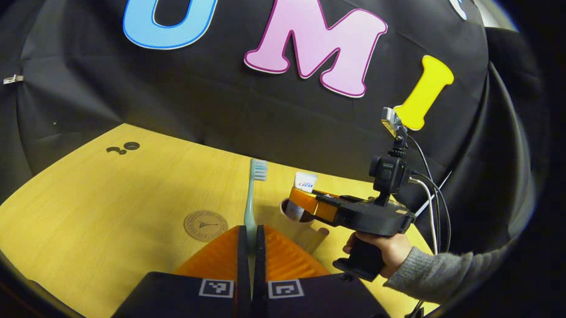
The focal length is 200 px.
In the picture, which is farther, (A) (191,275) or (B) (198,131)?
(B) (198,131)

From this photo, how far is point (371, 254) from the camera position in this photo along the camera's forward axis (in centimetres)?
21.3

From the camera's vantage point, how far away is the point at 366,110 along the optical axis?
551 mm

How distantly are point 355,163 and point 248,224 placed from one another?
620mm

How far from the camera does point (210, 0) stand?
305mm

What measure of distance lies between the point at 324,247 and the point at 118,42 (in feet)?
2.712

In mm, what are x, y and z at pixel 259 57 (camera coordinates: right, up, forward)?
(-53, 290, 438)

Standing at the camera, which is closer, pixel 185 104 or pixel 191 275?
pixel 191 275

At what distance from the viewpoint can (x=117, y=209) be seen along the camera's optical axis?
0.981 ft

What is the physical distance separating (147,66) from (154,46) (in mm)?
82

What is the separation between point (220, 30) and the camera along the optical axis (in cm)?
37.4

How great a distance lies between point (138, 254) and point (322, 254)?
35.3cm

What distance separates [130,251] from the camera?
0.238m

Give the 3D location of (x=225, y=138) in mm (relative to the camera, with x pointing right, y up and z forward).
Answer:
(-192, 79, 637)

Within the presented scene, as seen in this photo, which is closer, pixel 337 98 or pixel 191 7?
pixel 191 7

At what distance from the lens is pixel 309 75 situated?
0.481 m

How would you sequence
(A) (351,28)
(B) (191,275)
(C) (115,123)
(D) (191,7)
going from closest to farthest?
(B) (191,275), (D) (191,7), (A) (351,28), (C) (115,123)

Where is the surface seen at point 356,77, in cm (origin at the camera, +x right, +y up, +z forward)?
(21.6, 25.0, 48.6)

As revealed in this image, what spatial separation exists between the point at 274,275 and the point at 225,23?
537 mm

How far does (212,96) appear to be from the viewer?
0.518 metres

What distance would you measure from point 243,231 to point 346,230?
40.1 cm

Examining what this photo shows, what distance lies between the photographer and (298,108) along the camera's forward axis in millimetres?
555

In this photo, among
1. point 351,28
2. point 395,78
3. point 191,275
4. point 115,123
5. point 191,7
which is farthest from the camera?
point 115,123
